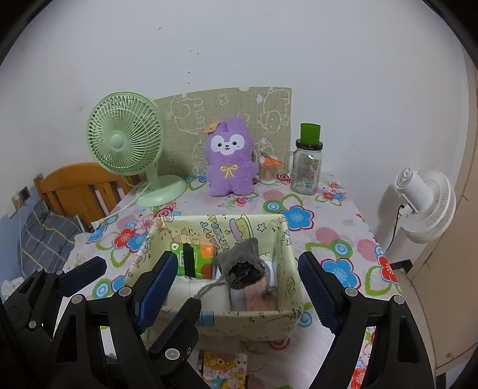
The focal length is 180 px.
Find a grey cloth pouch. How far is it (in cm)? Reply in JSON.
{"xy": [241, 268], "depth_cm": 23.1}
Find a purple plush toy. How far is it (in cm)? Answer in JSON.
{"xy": [228, 149], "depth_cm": 46.5}
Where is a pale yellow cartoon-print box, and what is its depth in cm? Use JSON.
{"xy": [223, 231], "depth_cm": 27.5}
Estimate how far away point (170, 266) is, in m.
0.101
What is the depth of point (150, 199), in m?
0.481
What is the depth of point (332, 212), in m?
0.403
